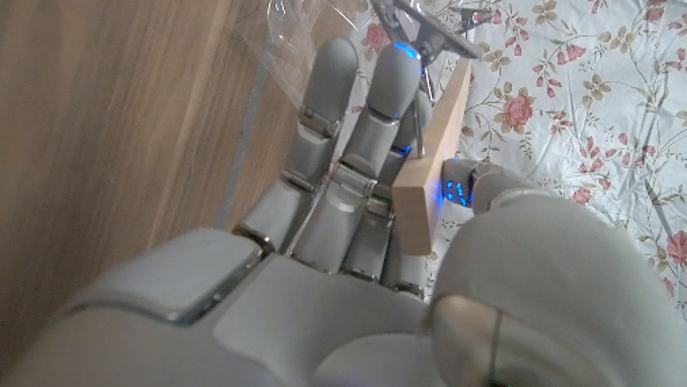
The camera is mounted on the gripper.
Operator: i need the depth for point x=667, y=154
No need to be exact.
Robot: approximately 511 mm
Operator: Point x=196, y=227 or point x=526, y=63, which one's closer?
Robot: point x=196, y=227
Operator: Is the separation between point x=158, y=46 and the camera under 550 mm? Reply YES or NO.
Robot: YES
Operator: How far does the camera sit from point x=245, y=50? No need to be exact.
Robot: approximately 308 mm
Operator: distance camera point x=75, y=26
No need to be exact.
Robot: approximately 175 mm
